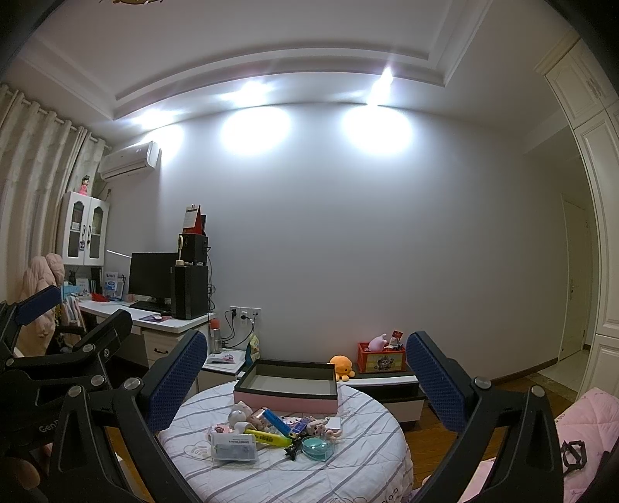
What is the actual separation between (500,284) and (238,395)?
217.9 cm

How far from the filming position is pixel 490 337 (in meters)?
1.568

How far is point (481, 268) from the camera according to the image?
5.280 feet

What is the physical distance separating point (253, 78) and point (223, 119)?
0.531 m

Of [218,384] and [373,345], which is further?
[373,345]

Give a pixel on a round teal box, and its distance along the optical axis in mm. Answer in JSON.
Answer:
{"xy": [317, 448], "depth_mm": 367}

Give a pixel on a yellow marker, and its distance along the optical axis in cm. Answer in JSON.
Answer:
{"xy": [269, 438], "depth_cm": 39.3}

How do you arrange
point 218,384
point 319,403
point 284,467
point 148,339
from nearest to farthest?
1. point 284,467
2. point 319,403
3. point 148,339
4. point 218,384

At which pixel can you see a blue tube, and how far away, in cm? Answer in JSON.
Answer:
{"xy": [276, 420], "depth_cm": 43.4}

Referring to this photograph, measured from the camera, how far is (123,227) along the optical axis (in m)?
1.866

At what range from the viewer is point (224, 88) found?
151.5cm

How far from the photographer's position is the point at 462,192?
1646 millimetres

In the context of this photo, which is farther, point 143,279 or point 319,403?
point 143,279

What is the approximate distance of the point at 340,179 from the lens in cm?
172.0

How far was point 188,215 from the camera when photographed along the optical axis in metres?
1.545

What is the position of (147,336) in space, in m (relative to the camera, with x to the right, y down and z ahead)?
(-0.983, 0.447, 1.210)

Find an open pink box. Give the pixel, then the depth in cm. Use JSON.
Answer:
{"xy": [286, 385], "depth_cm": 69.4}

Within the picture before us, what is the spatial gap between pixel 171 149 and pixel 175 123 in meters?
0.353

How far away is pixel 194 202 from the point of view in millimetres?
1799

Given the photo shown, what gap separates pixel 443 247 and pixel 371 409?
1524 millimetres

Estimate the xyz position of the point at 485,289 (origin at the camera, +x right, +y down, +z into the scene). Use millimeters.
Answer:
(1541, 206, 1597)

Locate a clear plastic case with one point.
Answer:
(235, 447)

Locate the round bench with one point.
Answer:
(348, 476)
